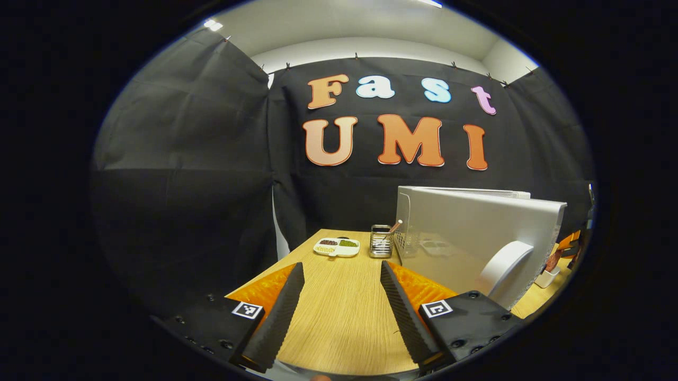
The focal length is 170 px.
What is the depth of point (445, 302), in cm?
6.1
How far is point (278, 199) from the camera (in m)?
1.015
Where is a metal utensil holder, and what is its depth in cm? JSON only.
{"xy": [380, 236], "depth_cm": 56.5}
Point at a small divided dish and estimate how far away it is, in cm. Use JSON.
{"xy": [330, 246], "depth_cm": 58.3}
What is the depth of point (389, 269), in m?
0.126
